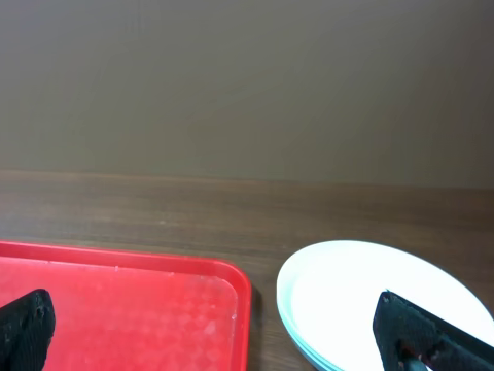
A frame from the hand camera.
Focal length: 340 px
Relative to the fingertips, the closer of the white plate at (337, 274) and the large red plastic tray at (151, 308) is the large red plastic tray.
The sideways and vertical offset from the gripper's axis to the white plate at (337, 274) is 5.4 inches right and 6.9 inches down.
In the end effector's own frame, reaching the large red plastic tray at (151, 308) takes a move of 2.6 inches left, 7.3 inches down and 7.3 inches forward.
